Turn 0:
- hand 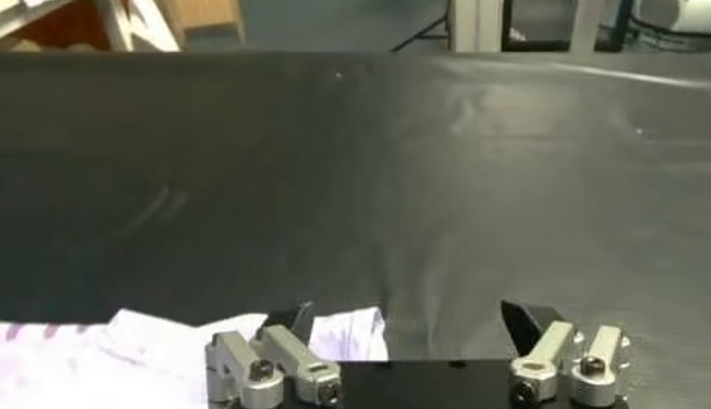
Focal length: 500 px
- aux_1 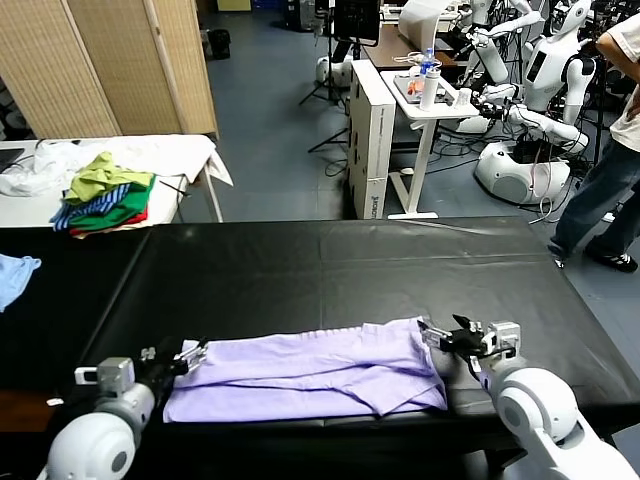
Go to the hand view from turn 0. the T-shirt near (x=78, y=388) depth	261 mm
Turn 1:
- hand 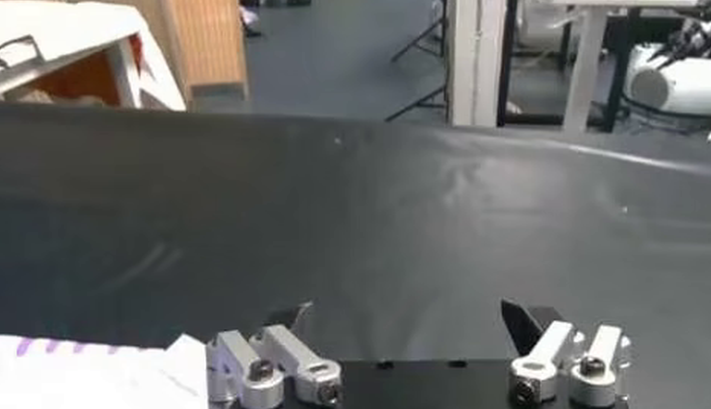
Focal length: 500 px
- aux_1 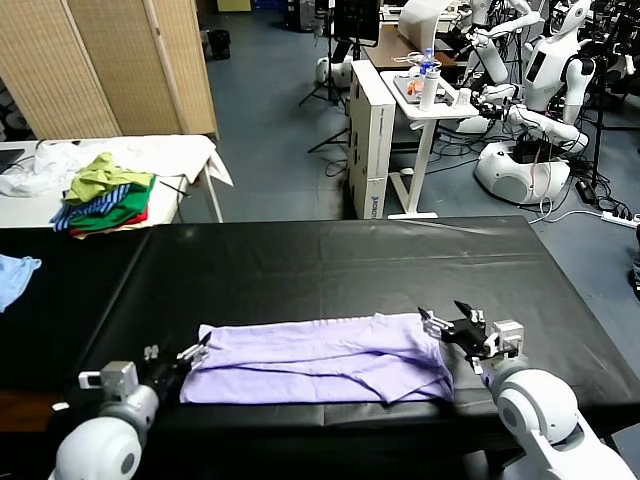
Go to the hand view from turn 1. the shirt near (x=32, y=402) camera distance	286 mm
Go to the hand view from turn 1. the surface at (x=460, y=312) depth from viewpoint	327 mm
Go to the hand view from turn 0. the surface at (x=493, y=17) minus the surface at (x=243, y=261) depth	829 mm
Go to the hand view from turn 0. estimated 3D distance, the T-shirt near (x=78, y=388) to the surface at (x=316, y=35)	2640 mm
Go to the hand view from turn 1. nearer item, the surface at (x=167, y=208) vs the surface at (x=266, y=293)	the surface at (x=266, y=293)
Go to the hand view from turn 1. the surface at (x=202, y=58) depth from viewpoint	2598 mm
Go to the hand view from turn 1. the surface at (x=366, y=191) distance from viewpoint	452 mm
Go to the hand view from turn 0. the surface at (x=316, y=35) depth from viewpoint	2702 mm
